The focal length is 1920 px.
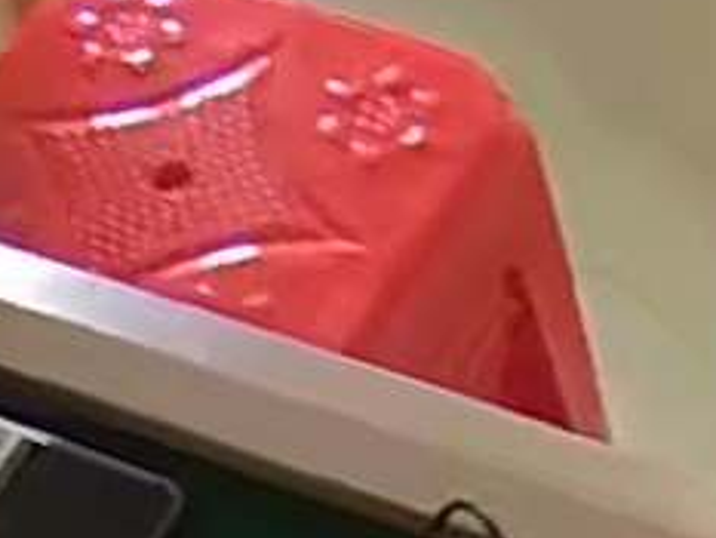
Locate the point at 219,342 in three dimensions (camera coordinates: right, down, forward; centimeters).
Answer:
(-5.1, 2.7, 72.3)

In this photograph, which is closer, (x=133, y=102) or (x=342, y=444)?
(x=342, y=444)

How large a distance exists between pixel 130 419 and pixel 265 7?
407mm

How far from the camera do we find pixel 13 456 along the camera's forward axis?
650 mm

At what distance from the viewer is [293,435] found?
2.246 feet

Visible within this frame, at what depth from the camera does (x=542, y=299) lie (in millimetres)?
1121

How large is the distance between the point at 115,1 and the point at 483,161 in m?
0.23

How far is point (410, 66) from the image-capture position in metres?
1.03

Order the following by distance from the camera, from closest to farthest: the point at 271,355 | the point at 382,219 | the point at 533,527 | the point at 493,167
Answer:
1. the point at 533,527
2. the point at 271,355
3. the point at 382,219
4. the point at 493,167

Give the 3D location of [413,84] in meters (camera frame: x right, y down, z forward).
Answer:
(0.030, -0.099, 1.026)

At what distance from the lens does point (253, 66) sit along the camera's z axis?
40.77 inches

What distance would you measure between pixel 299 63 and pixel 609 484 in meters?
0.43

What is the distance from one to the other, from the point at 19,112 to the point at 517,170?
11.01 inches

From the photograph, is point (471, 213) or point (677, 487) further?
point (471, 213)

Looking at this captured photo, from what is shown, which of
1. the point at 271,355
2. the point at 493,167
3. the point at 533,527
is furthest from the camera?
the point at 493,167

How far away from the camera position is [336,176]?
3.302 ft

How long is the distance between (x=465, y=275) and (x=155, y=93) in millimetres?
205

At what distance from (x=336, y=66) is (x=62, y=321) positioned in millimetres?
341

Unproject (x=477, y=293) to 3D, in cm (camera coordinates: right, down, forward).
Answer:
(6.9, 1.4, 110.7)

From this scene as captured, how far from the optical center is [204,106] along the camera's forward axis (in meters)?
1.03

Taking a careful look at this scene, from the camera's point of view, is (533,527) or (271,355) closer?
(533,527)

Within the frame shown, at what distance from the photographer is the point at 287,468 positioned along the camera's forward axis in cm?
68.1

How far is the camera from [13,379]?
0.72m
